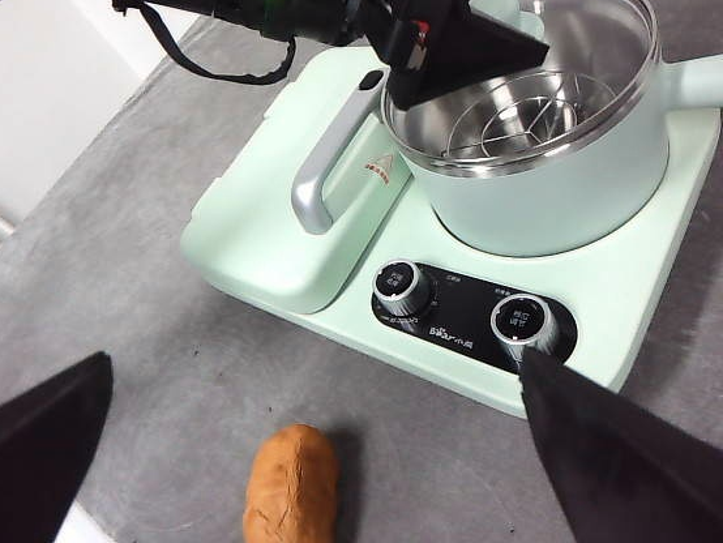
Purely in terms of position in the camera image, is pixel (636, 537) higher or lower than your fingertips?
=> Pixel (636, 537) is lower in the camera image.
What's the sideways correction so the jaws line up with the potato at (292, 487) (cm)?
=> Just about 1.5 centimetres to the left.
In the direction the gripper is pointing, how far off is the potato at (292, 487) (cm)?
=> I'd say 17.4 centimetres.
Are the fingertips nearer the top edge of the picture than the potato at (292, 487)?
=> Yes.
